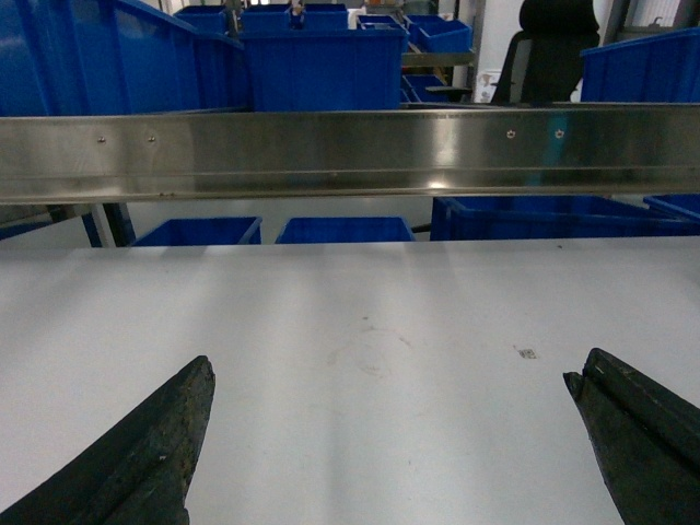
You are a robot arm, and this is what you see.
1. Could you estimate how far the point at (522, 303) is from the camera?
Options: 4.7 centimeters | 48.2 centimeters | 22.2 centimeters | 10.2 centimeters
48.2 centimeters
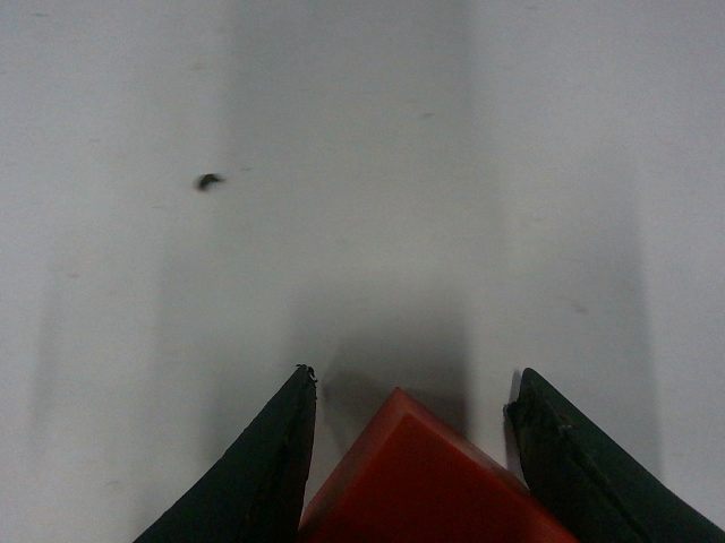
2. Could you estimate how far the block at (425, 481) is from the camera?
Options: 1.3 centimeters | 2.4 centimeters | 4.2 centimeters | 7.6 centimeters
7.6 centimeters
